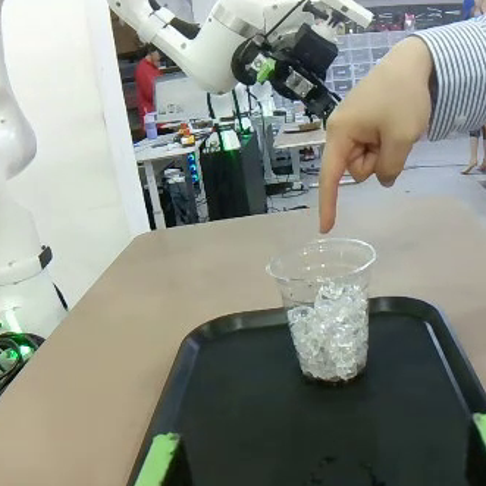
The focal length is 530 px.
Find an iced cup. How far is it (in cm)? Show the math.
Position in the image: (334, 339)
Opposite edges: (311, 378), (323, 240)
Span in the image = sqrt((323 - 311)^2 + (378 - 240)^2) = 139 px
Actual span: about 11.4 cm
Distance from the camera = focal length * actual span / span in the image = 530 * 11.4 / 139 = 43.5 cm
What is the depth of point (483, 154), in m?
4.544
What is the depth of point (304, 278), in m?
0.428
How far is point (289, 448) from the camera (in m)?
0.365
